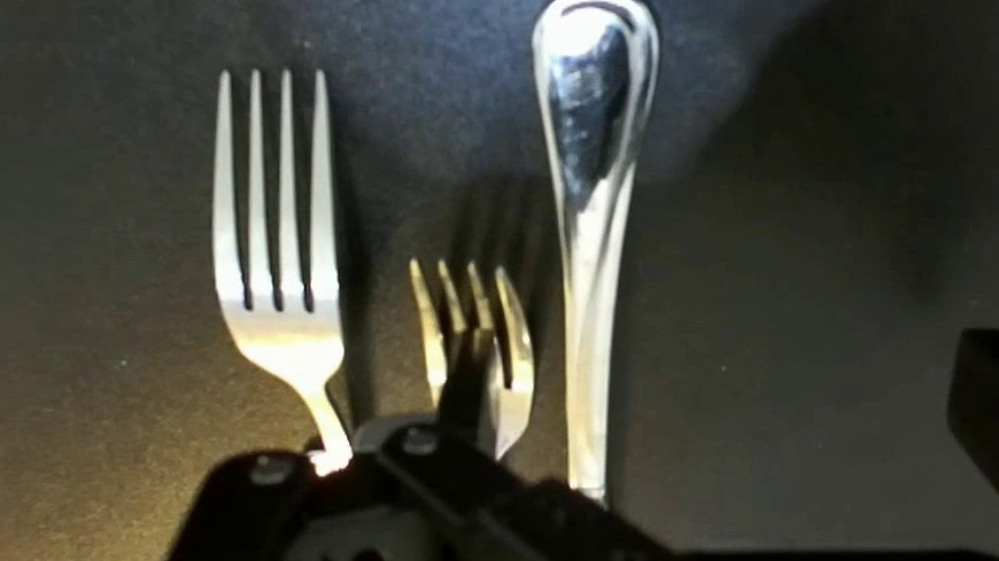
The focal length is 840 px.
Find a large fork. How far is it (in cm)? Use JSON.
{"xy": [279, 312], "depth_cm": 17.2}
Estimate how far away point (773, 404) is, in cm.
19.2
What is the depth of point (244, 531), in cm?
9.6
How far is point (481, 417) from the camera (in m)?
0.129
